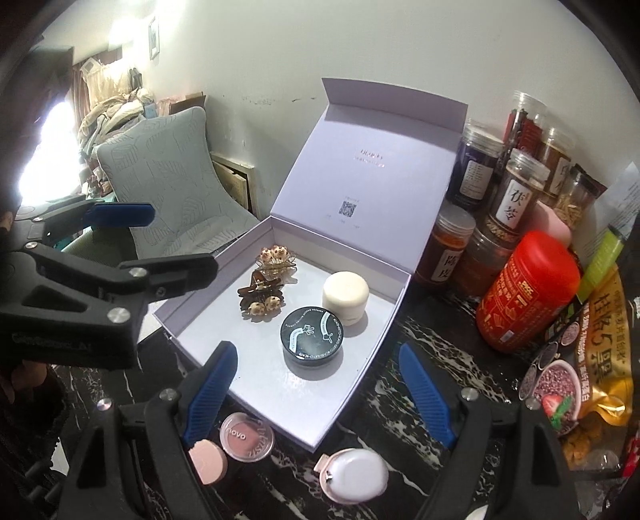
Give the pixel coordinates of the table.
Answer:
[432, 359]

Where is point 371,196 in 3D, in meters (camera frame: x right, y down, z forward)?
(0.071, -0.107, 0.308)

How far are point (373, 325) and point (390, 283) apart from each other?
6.0cm

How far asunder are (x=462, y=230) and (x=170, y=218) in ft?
2.856

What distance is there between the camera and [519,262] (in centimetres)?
21.7

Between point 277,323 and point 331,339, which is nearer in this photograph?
point 331,339

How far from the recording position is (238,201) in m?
0.996

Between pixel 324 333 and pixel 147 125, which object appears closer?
pixel 324 333

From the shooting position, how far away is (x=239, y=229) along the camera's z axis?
888 millimetres

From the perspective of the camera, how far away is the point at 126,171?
23.10 inches

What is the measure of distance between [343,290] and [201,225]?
765 millimetres

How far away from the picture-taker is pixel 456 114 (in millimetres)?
242

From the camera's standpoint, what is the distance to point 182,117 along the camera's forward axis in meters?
0.684

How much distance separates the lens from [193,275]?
10.9 cm

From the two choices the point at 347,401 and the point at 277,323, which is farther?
the point at 277,323

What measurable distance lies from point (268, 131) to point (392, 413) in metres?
0.804

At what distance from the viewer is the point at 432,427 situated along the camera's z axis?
72mm

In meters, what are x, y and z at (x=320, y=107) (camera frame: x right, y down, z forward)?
(0.006, -0.423, 0.506)
